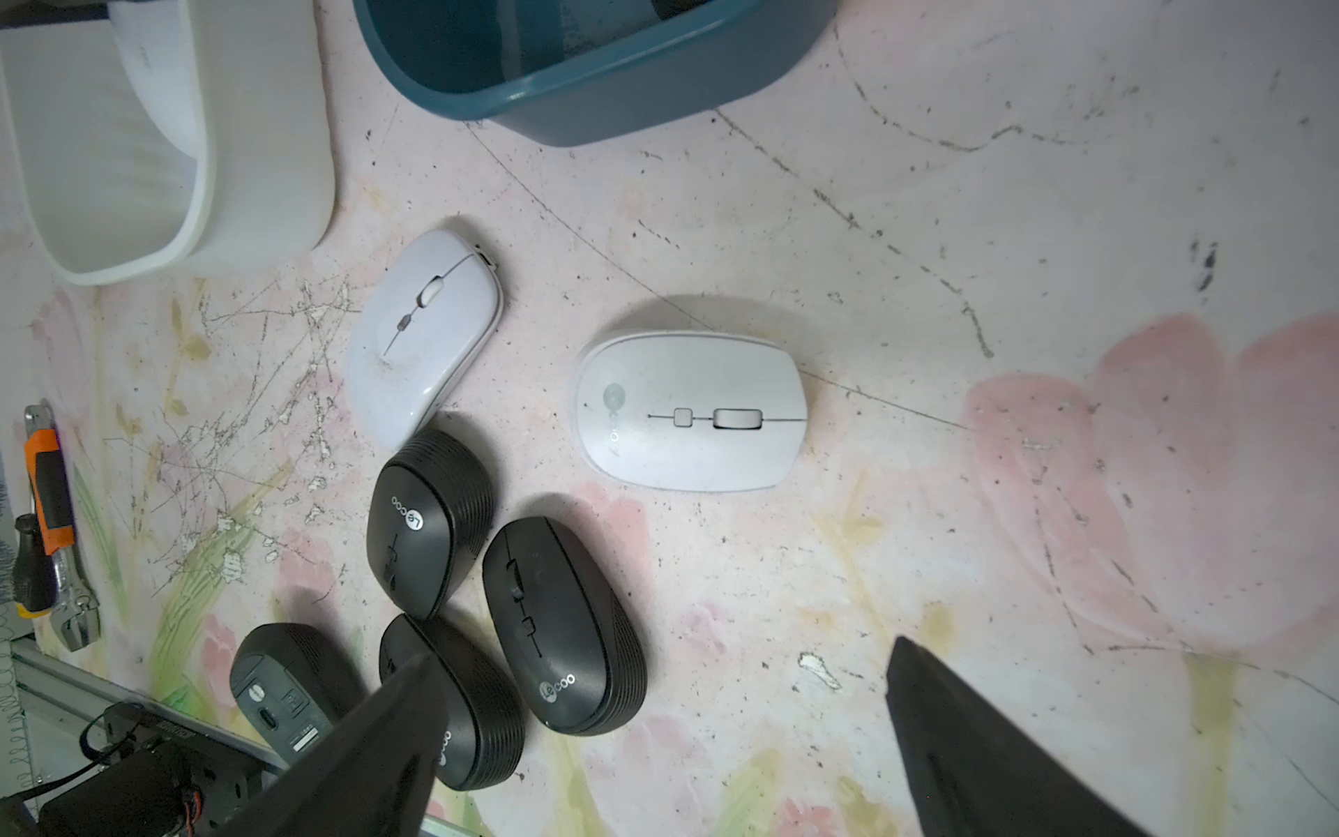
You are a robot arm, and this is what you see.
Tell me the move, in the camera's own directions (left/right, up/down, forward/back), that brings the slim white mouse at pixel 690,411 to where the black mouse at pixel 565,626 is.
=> 0.051 m left; 0.085 m down; 0.033 m forward
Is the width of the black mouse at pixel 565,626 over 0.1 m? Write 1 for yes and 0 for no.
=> 0
